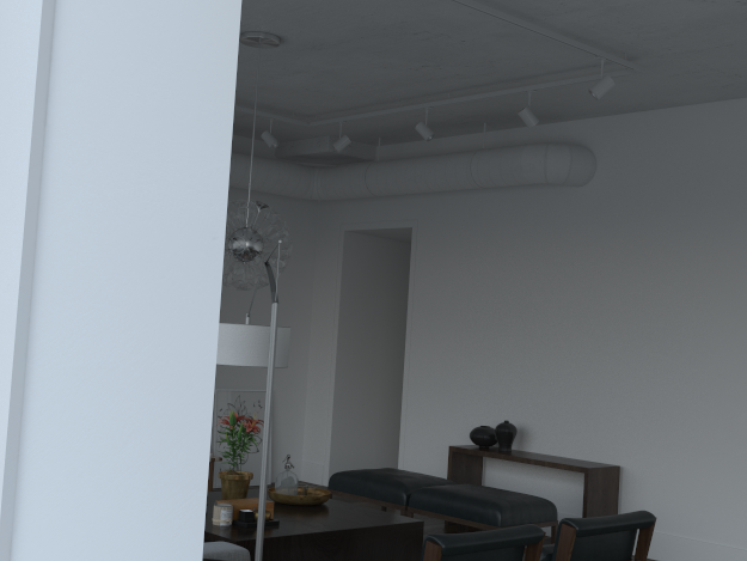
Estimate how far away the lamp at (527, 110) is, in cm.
707.7
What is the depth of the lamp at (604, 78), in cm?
617.0
